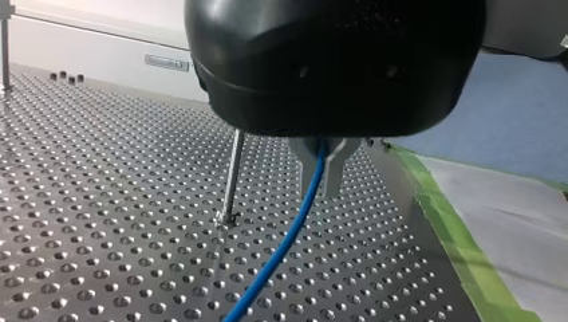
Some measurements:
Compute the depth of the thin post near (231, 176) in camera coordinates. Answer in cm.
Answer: 32.9 cm.
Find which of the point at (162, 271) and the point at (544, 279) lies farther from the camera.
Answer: The point at (544, 279).
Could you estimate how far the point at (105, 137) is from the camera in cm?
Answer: 46.0 cm.
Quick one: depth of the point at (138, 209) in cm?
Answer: 32.6 cm.
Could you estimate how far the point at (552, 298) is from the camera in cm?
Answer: 34.2 cm.
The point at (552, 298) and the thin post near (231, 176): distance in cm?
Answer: 28.8 cm.
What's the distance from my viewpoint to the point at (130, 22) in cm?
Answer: 126.7 cm.
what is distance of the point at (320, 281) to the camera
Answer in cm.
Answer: 28.7 cm.
